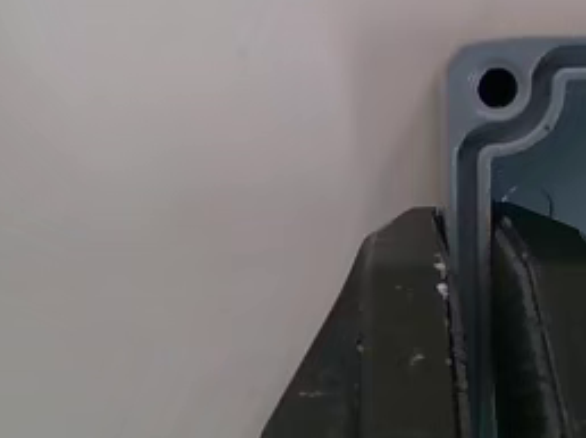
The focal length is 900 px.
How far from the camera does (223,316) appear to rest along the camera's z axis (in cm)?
11.0

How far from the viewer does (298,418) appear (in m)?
0.067

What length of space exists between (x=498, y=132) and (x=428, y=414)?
3.3 cm

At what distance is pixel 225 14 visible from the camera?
10.5cm

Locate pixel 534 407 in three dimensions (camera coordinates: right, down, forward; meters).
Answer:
(0.018, 0.014, 0.067)

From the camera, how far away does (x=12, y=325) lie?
0.112 metres

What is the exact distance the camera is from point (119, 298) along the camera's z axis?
111 millimetres

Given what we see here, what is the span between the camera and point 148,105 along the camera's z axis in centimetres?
10.7

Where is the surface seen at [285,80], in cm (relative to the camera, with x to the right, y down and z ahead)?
(-0.1, -1.6, 10.5)

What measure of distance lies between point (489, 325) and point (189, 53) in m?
0.047

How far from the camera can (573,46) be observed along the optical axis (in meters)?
0.083

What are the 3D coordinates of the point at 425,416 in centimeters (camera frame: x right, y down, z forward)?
(0.9, 1.4, 6.3)

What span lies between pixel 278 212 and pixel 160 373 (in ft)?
0.080

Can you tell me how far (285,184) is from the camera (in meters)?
0.107

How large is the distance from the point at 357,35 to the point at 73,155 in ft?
0.119

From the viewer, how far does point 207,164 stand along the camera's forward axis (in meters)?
0.107

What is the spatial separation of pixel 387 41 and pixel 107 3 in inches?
1.30
